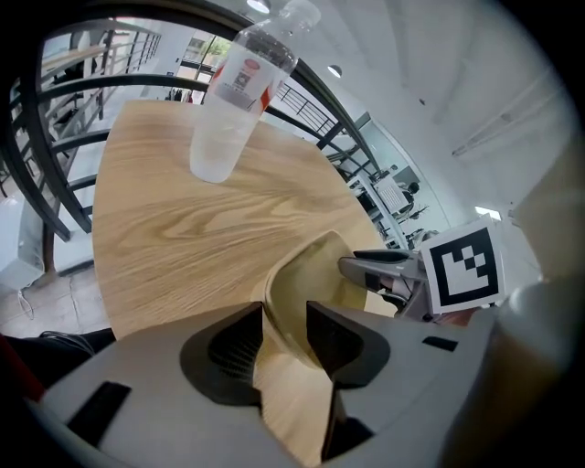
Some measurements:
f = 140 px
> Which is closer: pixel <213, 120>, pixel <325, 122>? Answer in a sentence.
It's pixel <213, 120>.
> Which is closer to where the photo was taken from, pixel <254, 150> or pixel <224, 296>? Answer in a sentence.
That's pixel <224, 296>.
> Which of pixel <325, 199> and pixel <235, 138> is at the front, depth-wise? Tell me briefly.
pixel <235, 138>
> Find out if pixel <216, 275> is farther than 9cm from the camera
yes
